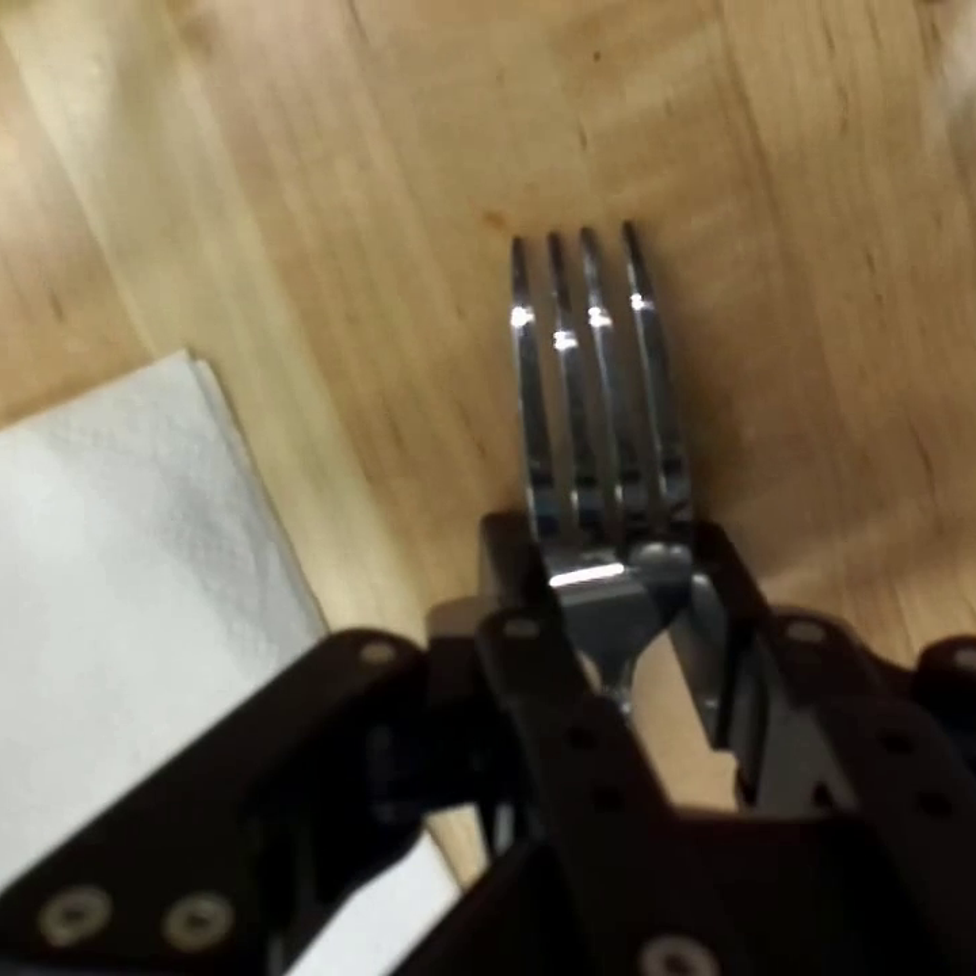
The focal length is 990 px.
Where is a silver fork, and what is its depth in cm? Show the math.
Location: (609, 523)
Edge pixels: (527, 482), (684, 460)
Apparent span = √((684 − 527)² + (482 − 460)²) = 159 px
Real span ≈ 2.5 cm
Distance from the camera = focal length × real span ÷ apparent span = 990 × 2.5 ÷ 159 = 15.6 cm
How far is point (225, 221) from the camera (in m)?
0.165
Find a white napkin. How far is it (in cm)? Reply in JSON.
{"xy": [42, 605], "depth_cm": 18.4}
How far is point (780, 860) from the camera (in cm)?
9.1
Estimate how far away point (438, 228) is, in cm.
16.3
